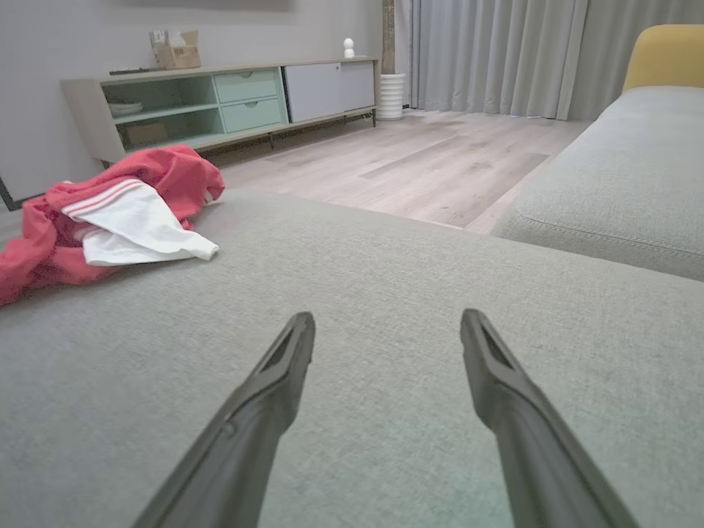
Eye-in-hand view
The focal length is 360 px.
Query: The point at (452, 23) is how far from the camera (m)?
Result: approx. 3.35 m
Query: Depth estimate for the point at (343, 411), please. (in m)
Result: approx. 0.19 m
Query: Tell me how far into the scene the point at (301, 117) sits, measured from the camera. (in m)
Result: approx. 2.44 m
Query: Do you think the point at (411, 99) or the point at (367, 404) is closer to the camera?
Result: the point at (367, 404)
Query: Depth reading at the point at (352, 347) (m)?
Result: approx. 0.22 m
Query: How far is the point at (99, 83) from where the picture was taken (m)?
Result: approx. 1.62 m
Query: how far away is the point at (367, 404) from the point at (301, 117)
(in m)
Result: approx. 2.49 m
